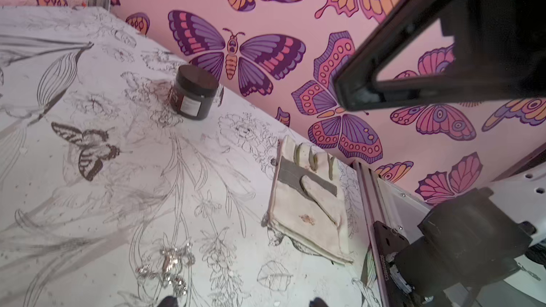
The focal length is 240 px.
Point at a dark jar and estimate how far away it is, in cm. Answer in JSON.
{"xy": [192, 92], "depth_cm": 38.7}
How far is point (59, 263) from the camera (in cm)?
19.3
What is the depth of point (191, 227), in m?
0.272
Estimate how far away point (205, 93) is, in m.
0.393
